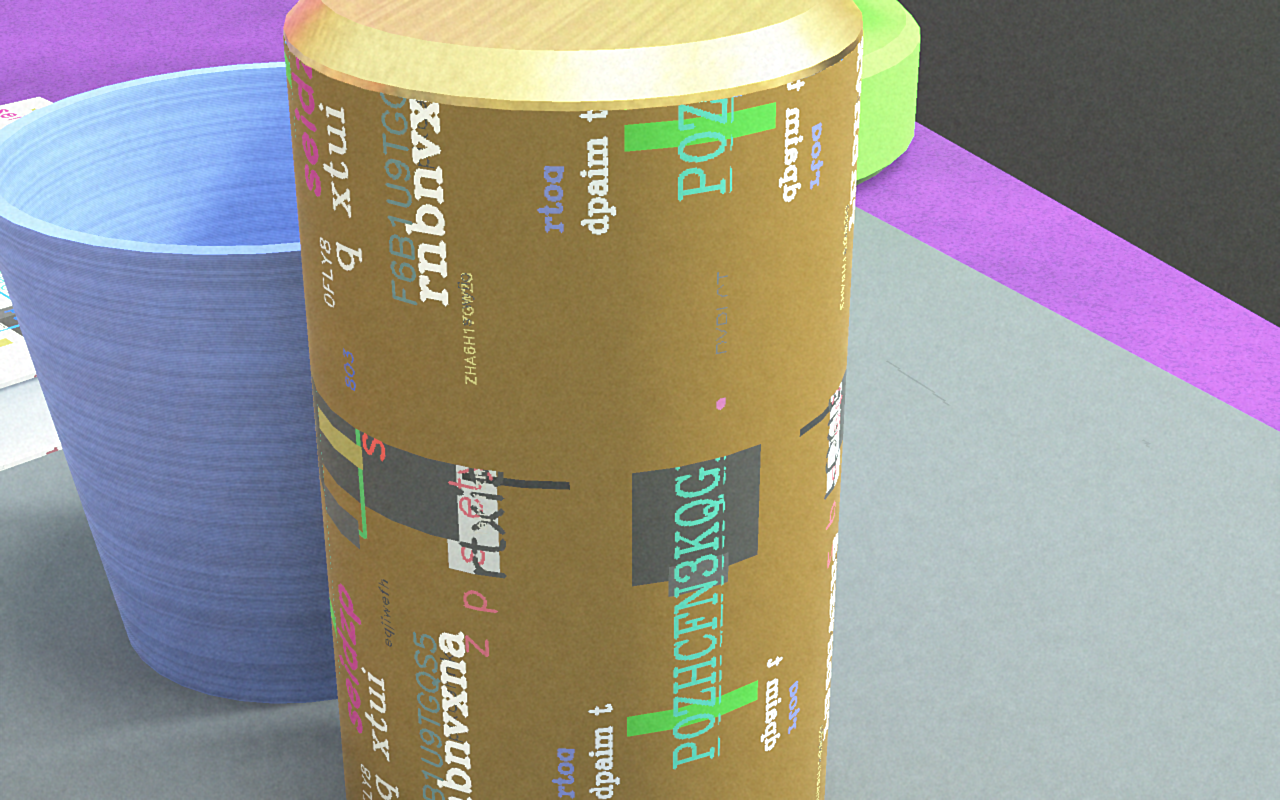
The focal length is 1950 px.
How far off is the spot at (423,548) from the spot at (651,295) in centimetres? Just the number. 4.2
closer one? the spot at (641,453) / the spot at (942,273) spot at (641,453)
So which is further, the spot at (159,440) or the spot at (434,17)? spot at (159,440)
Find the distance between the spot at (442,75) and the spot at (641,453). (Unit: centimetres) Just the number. 4.6
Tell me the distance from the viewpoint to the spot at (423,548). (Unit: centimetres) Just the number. 22.3
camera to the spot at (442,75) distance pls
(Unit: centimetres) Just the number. 19.8
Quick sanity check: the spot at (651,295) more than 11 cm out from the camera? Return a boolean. true
